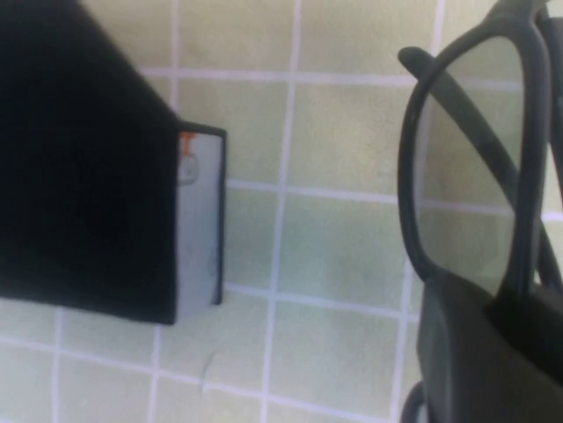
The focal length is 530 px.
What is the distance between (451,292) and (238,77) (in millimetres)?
140

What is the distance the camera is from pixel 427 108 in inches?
7.58

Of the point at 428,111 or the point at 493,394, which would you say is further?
the point at 428,111

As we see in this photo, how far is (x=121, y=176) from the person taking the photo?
0.19 m

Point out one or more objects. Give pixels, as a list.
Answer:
- glasses (411,176)

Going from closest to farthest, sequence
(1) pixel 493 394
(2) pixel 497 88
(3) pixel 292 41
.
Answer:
(1) pixel 493 394
(2) pixel 497 88
(3) pixel 292 41

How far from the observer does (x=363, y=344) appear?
0.20 meters

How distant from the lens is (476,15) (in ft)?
0.61

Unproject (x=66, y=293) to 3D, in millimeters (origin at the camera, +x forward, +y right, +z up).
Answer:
(203, -81, -26)

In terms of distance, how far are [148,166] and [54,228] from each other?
0.153ft

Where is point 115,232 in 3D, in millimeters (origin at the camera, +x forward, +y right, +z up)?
(193, -59, -3)

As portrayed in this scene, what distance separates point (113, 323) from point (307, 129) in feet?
0.40

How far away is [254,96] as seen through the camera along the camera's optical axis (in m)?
0.21

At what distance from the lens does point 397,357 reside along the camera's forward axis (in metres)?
0.20

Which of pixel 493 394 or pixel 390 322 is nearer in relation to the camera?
pixel 493 394

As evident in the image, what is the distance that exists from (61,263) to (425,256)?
0.14 m

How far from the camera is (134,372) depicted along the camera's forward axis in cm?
24.0

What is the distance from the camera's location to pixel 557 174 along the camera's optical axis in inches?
6.97
